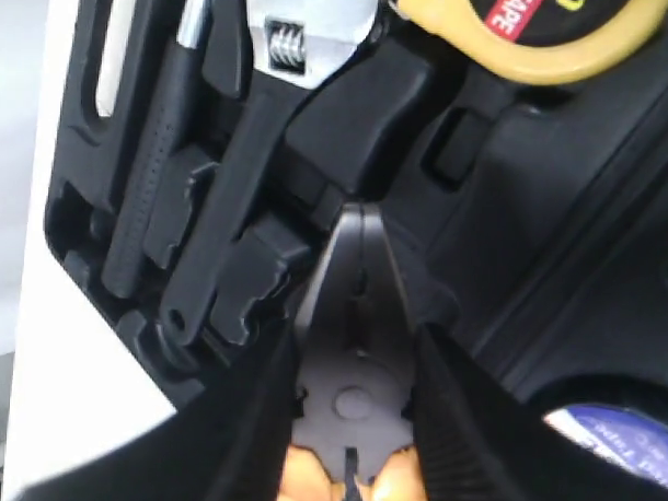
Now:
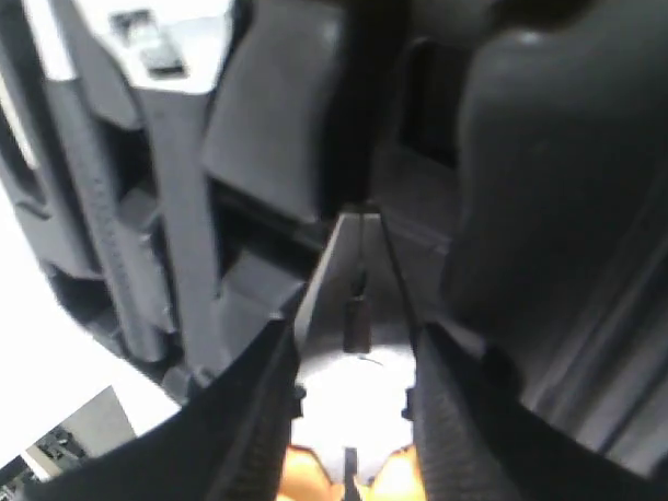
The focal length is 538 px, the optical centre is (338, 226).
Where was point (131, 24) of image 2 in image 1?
[282, 29]
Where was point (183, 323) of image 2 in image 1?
[179, 262]
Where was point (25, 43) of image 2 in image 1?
[170, 12]
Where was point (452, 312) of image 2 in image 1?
[428, 270]
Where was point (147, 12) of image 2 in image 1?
[302, 27]
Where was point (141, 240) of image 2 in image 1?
[188, 182]
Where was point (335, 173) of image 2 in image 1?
[378, 166]
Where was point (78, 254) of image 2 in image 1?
[106, 185]
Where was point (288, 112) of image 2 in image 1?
[371, 114]
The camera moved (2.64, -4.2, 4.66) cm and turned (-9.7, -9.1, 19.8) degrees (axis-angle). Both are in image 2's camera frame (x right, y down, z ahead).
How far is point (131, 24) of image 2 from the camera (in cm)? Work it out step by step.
Same point in image 1: (282, 29)
Lens distortion: small
Corrected for the turn = (282, 29) rotated by (9.7, 9.1, -19.8) degrees = (281, -58)
Disparity in x = 281 - 131 = 150 px
Pixels from centre = 281 - 338 = -57 px
Depth = (focal length * move right - pixels from centre * move ahead) / disparity = (538 * 2.64 - (-57) * 4.66) / 150 = (1420.32 - (-265.62)) / 150 = 1685.94 / 150 = 11.2 cm
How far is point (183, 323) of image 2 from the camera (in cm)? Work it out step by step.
Same point in image 1: (179, 262)
Lens distortion: small
Corrected for the turn = (179, 262) rotated by (9.7, 9.1, -19.8) degrees = (273, 208)
Disparity in y = 208 - 323 = -115 px
Pixels from centre = 208 - 226 = -18 px
Depth = (focal length * move down - pixels from centre * move ahead) / disparity = (538 * (-4.2) - (-18) * 4.66) / (-115) = (-2259.6 - (-83.88)) / (-115) = -2175.72 / (-115) = 18.9 cm
